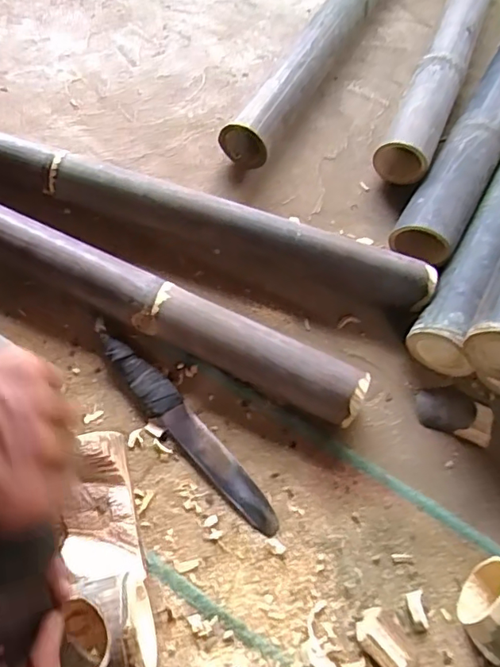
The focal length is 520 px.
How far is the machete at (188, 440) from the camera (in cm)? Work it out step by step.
Edge pixels: (95, 327), (275, 535)
True span ≈ 29.4 cm
Apparent span = √((275 - 95)² + (535 - 327)²) = 275 px
Depth = focal length · true span / apparent span = 520 · 29.4 / 275 = 55.6 cm
